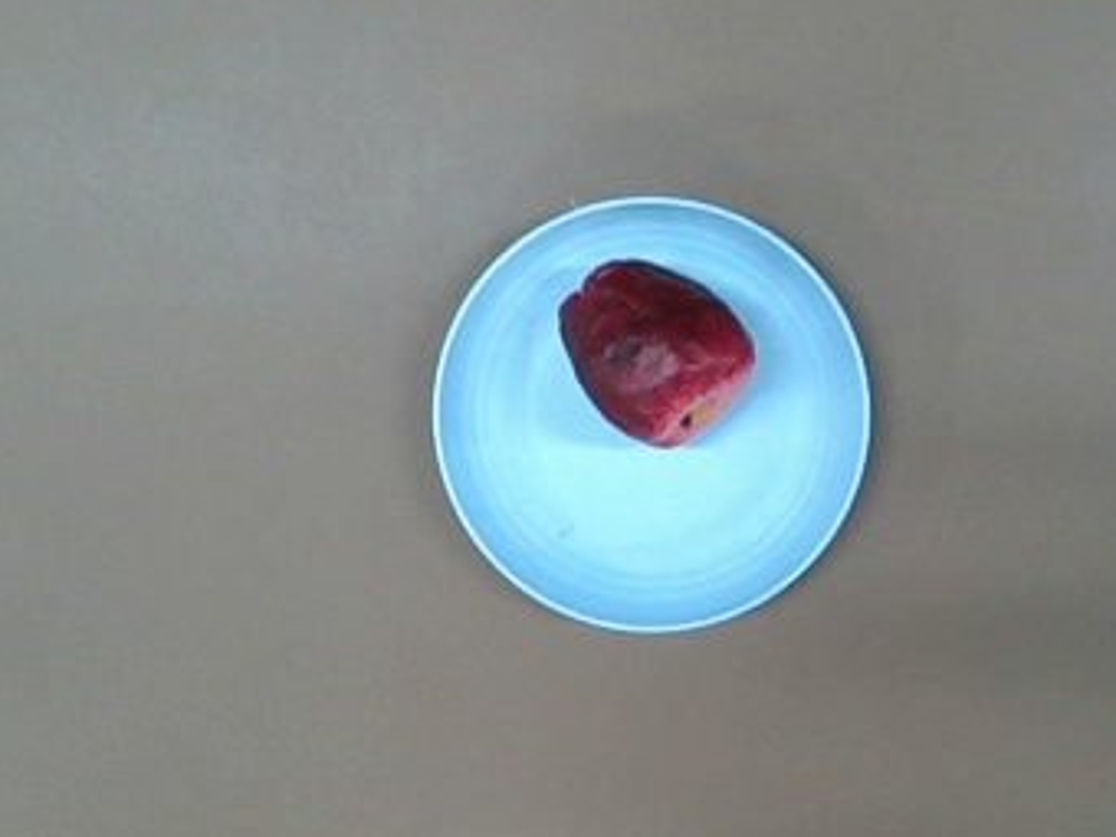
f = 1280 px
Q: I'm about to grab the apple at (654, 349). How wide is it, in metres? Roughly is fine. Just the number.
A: 0.08
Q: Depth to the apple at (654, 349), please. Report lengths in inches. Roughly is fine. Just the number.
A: 21
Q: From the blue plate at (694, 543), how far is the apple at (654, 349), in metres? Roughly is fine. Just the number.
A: 0.11
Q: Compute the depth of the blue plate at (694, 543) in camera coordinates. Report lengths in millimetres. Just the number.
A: 606
